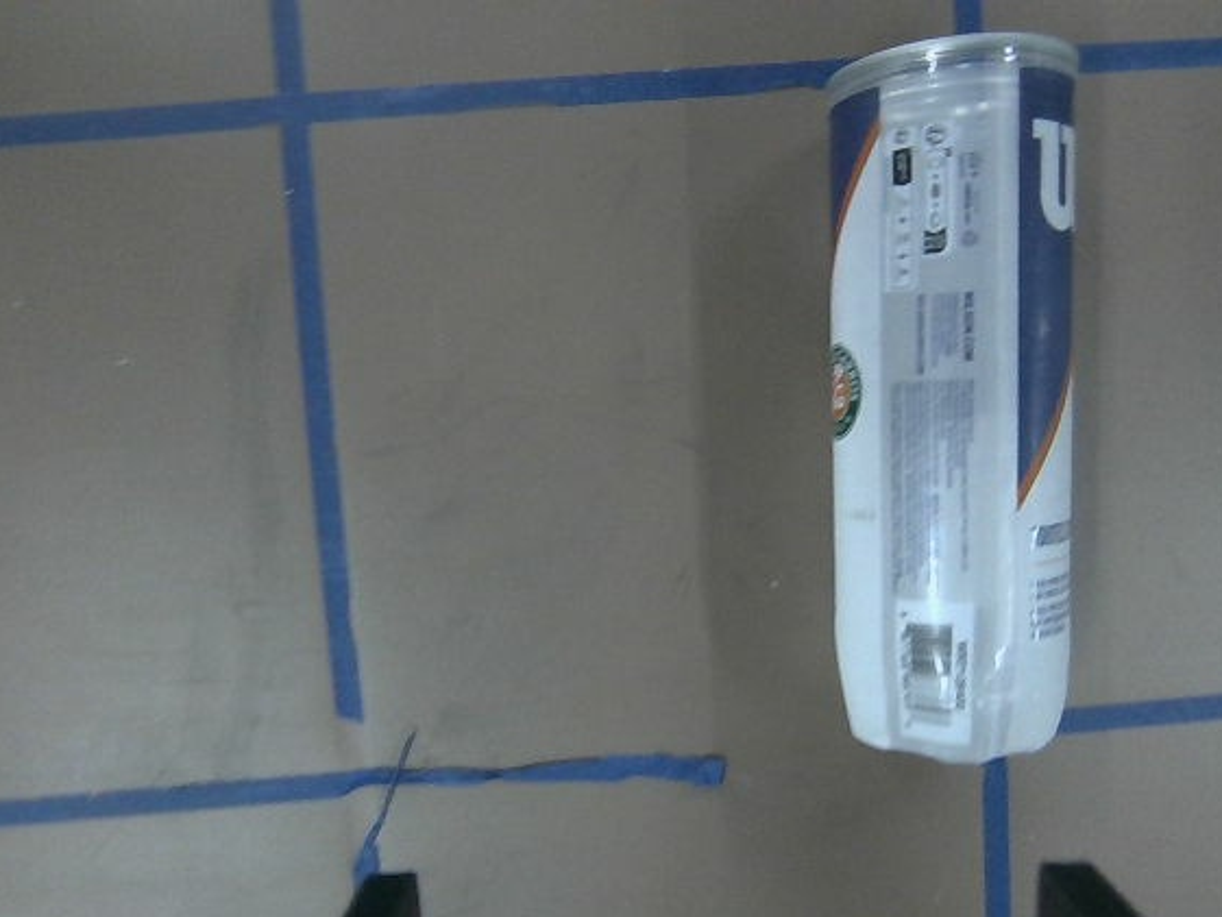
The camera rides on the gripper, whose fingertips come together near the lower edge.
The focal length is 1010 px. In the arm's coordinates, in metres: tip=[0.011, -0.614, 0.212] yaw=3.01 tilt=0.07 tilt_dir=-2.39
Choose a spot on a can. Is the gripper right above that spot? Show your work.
Can: pixel (955, 125)
Spot straight below the gripper: (658, 658)
Error right in the picture ≈ 0.083 m
Error up in the picture ≈ 0.164 m
Picture right, in the arm's axes = (cos(yaw), sin(yaw)) = (cos(3.01), sin(3.01)) = (-0.991, 0.131)
Picture up, in the arm's axes = (-sin(yaw), cos(yaw)) = (-0.131, -0.991)
Move = error right × picture right + error up × picture up = 0.083 × (-0.991, 0.131) + 0.164 × (-0.131, -0.991) = (-0.104, -0.152) m
Goal = tip + move = (0.011, -0.614) + (-0.104, -0.152) = (-0.093, -0.766) m
Distance to move = √((-0.104)² + (-0.152)²) = 0.184 m
Lined up (within 0.02 m)? 0.184 ≥ 0.02, so no
